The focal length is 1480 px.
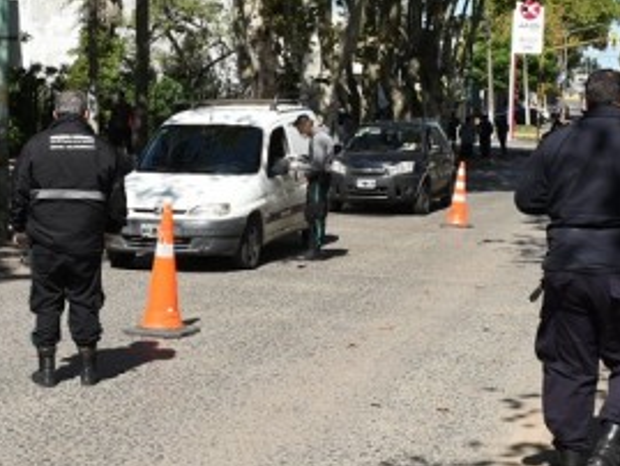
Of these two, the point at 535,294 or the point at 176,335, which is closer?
the point at 535,294

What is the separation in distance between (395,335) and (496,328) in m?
1.01

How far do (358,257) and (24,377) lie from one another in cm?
844

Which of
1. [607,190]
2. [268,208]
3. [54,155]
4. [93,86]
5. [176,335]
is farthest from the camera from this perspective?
[93,86]

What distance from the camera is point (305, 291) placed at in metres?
14.2

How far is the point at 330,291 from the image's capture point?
14.3 meters

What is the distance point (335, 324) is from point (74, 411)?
4.00 m

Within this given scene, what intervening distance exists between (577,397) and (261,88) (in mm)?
19641

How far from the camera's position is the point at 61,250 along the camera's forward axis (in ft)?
29.5

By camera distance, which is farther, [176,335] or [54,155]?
[176,335]

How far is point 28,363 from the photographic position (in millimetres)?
10005

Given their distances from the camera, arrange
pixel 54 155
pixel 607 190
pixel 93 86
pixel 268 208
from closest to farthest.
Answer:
pixel 607 190 → pixel 54 155 → pixel 268 208 → pixel 93 86

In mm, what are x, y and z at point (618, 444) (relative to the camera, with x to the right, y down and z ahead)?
(1337, 913, 6528)

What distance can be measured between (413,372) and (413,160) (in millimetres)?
14674

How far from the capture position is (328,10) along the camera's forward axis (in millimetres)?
27791

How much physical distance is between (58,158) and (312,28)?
60.7 ft

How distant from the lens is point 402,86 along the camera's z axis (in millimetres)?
43190

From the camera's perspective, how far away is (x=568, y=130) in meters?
6.70

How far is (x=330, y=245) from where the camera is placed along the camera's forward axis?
18991mm

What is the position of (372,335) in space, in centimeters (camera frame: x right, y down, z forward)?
(48, 80, 1161)

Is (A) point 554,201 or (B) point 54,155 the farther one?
(B) point 54,155

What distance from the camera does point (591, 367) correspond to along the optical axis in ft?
21.6

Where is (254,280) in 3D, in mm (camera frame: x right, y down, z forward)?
(-565, 480, 15083)
